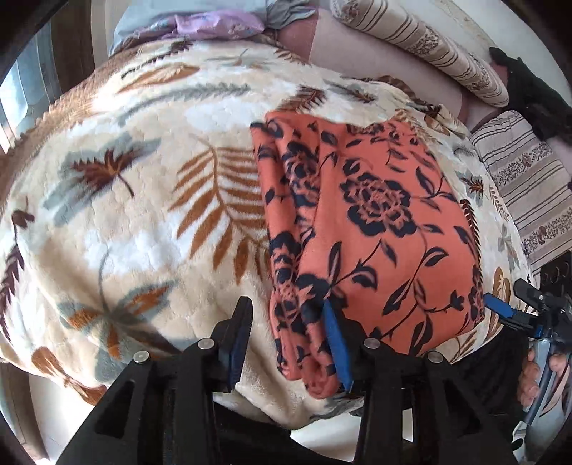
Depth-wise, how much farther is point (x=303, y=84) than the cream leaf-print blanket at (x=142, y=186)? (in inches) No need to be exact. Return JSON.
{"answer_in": 7}

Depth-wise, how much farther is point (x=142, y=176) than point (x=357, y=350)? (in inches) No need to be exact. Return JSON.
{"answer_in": 4}

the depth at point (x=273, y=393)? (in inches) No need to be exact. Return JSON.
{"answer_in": 5}

